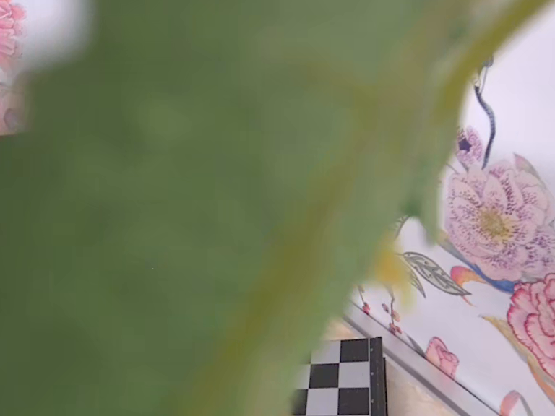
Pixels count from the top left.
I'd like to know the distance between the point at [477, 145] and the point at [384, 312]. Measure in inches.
12 in
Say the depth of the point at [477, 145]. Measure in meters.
0.41 m
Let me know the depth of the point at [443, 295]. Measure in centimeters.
53 cm
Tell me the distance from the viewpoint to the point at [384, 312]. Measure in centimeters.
66 cm
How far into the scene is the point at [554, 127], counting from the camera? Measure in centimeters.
34 cm
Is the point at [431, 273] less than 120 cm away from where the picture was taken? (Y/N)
Y
